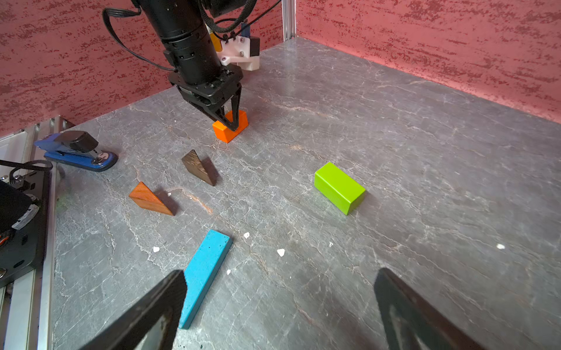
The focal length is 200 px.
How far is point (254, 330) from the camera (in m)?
0.190
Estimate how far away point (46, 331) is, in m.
0.205
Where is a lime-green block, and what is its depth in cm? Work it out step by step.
Location: (343, 191)
Endpoints: (328, 198), (348, 176)
Size in the image = √((348 - 328)² + (198 - 176)²) = 30 px
Real size ≈ 3.7 cm
Distance from the camera = focal length · real size / size in the image = 200 · 3.7 / 30 = 24.7 cm
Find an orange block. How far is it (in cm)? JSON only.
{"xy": [225, 134], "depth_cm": 35.2}
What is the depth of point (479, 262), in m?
0.208
